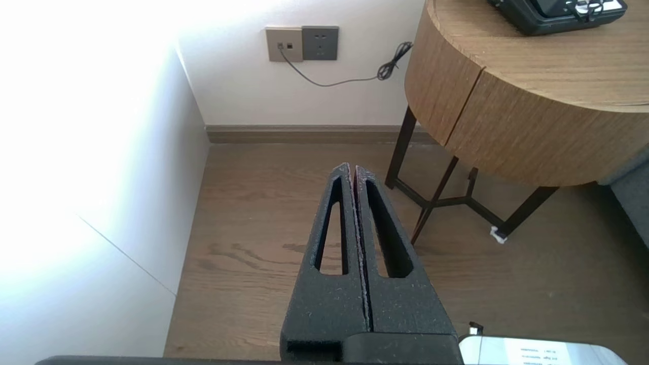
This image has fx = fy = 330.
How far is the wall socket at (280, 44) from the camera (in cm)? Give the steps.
Actual size ≈ 8.4 cm
Edges: (267, 44), (301, 44)
Apparent size = 301 - 267 = 34 px
Distance = focal length · actual size / apparent size = 330 · 8.4 / 34 = 81.5 cm
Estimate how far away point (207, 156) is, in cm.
107.2
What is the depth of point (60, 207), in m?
0.45
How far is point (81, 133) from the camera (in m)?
0.49
